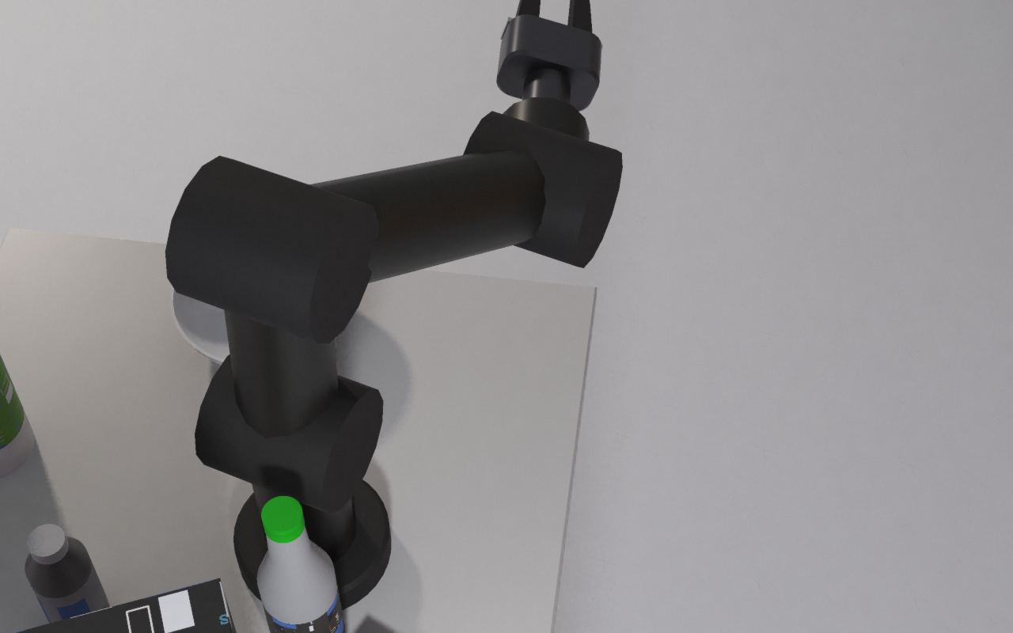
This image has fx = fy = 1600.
Of the two, the surface at (754, 77) and the surface at (266, 613), which is closest to the camera? Answer in a sentence.

Of the two, the surface at (754, 77) and the surface at (266, 613), the one nearest the camera is the surface at (266, 613).

Of the two, the bottle @ (62, 574) and the surface at (124, 248), which is closest to the camera? Answer in a sentence.

Of the two, the bottle @ (62, 574) and the surface at (124, 248), the one nearest the camera is the bottle @ (62, 574).

Of the two, the surface at (159, 286) and the surface at (131, 616), which is closest to the camera? Answer in a sentence.

Of the two, the surface at (159, 286) and the surface at (131, 616), the one nearest the camera is the surface at (131, 616).

What is the depth value of the surface at (242, 451), in feet? Answer in a sentence.

Looking through the camera, the surface at (242, 451) is about 4.0ft away.

Along the viewing direction, how far away is the surface at (423, 209), in feet? Answer in a sentence.

In this image, the depth of the surface at (423, 209) is roughly 3.9ft.

Estimate, in the real 3D scene, the distance from the surface at (124, 248) to the bottle @ (62, 574). Answer in feet. Answer in a sentence.

Measured in 3D, the distance from the surface at (124, 248) to the bottle @ (62, 574) is 1.4ft.

